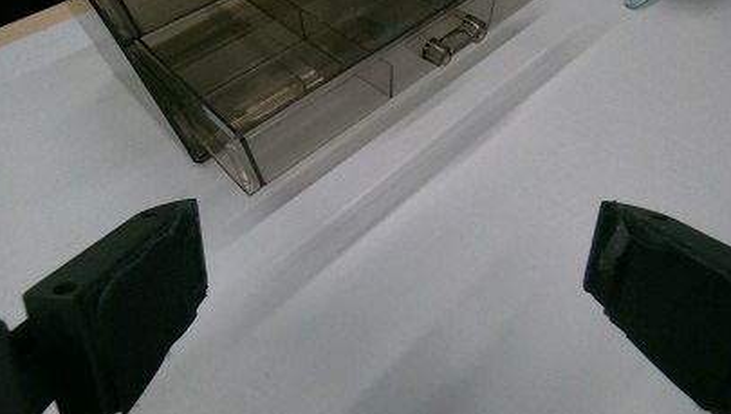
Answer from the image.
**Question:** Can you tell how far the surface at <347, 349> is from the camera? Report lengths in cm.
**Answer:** about 15.0 centimeters

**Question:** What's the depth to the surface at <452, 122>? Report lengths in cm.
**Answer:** about 21.6 centimeters

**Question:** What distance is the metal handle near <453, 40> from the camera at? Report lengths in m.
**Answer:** about 0.179 meters

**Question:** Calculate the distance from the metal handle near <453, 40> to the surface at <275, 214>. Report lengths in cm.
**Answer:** about 11.6 centimeters

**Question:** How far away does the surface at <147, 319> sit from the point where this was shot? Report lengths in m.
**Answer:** about 0.069 meters

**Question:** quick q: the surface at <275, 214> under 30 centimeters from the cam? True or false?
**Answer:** true

